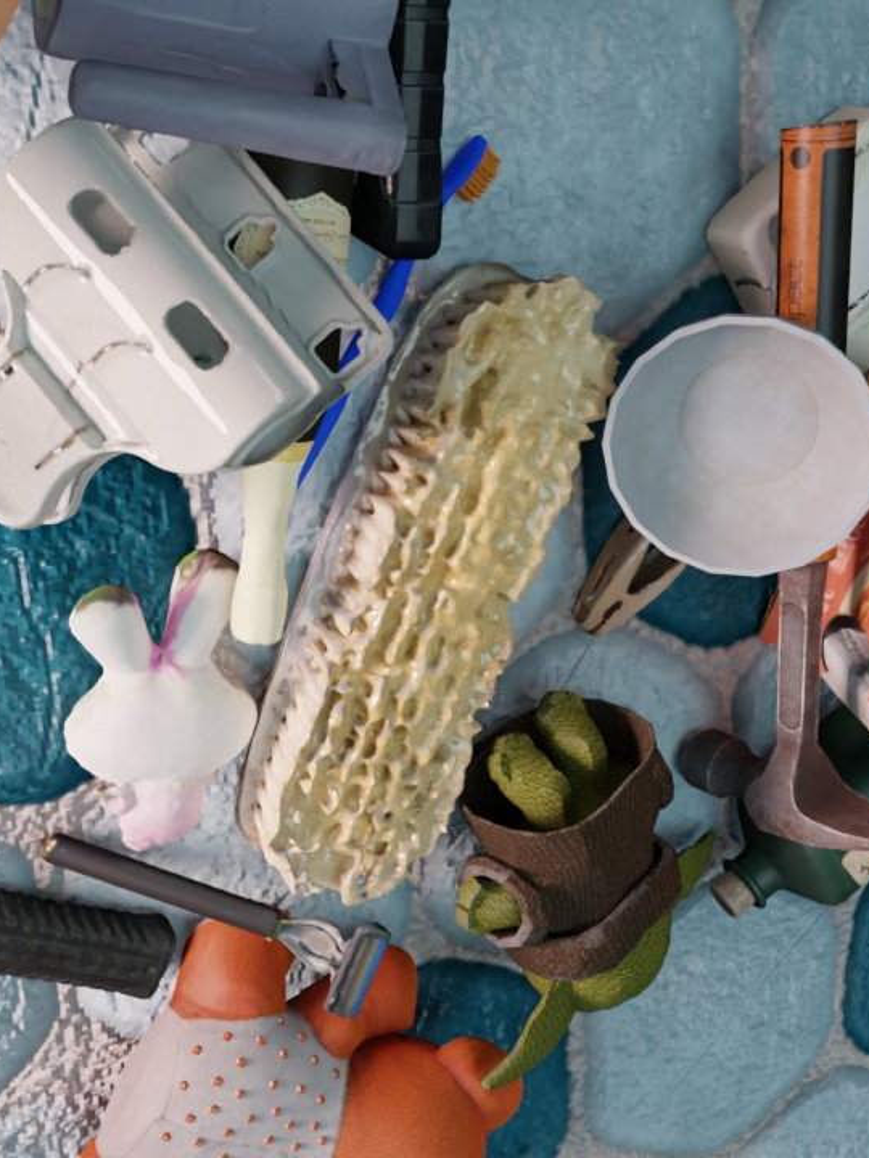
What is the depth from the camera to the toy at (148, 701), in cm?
58.1
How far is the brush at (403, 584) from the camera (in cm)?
60.1
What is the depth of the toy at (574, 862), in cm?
66.2
